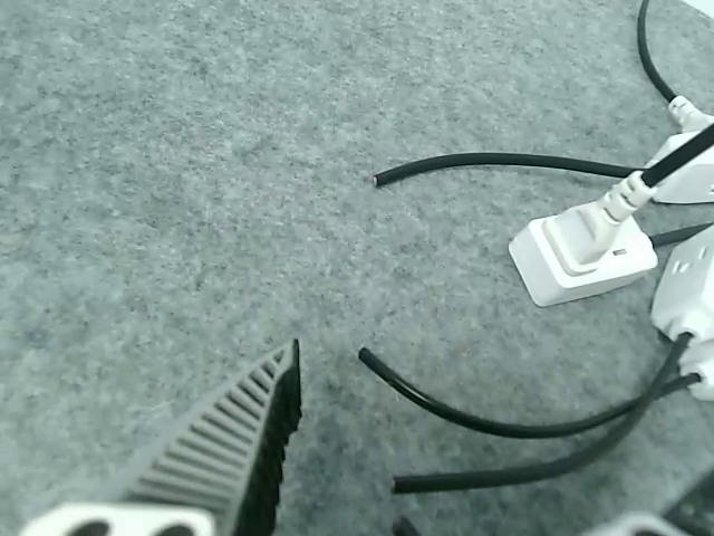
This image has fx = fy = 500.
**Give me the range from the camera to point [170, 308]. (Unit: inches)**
Around 6.4 in.

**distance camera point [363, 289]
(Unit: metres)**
Around 0.181 m.

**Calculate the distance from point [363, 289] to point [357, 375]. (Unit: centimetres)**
Around 3.2 cm.

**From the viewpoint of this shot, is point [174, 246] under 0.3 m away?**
Yes.

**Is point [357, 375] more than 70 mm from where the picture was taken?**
Yes.

